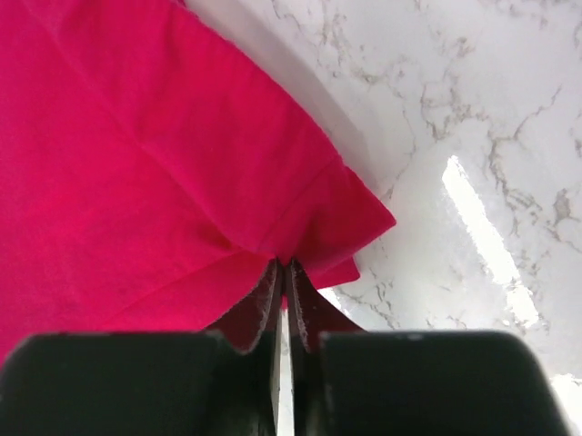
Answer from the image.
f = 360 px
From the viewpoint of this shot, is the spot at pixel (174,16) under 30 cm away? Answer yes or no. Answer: Yes
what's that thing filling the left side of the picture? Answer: it's a piece of red or deep pink cloth.
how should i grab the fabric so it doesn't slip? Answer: pinch a raised fold or corner firmly between the jaws and lift slowly.
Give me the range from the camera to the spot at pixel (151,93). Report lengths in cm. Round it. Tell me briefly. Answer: Maybe 15 cm.
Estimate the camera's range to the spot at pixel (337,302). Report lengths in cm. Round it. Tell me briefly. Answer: Roughly 17 cm from the viewpoint.
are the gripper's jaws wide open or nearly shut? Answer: nearly shut
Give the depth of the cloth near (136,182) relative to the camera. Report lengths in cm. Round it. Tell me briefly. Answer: It's roughly 18 cm from the lens.
